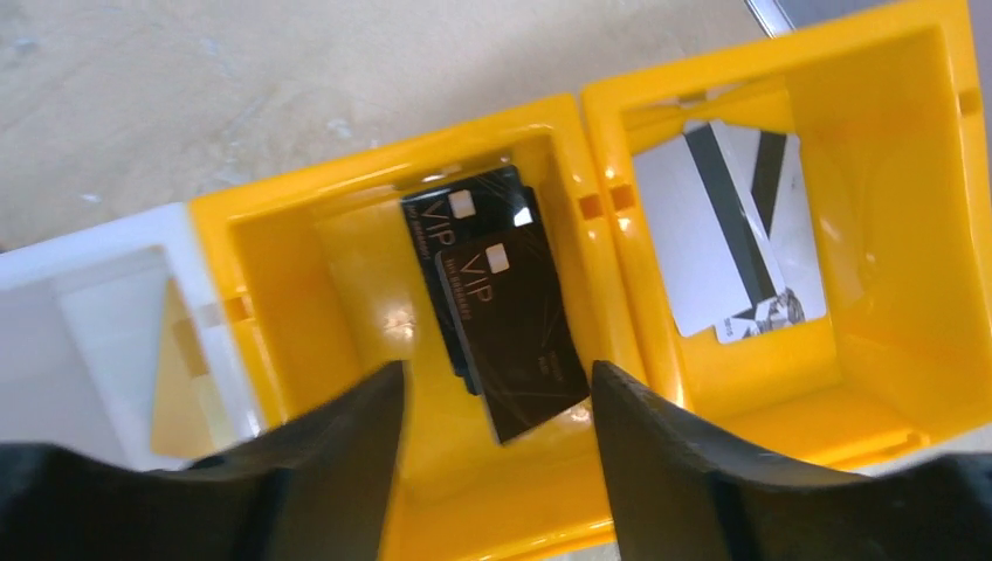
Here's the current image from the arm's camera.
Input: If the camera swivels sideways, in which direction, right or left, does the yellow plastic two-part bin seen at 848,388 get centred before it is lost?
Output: Right.
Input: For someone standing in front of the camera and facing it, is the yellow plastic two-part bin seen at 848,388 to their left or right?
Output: Left.
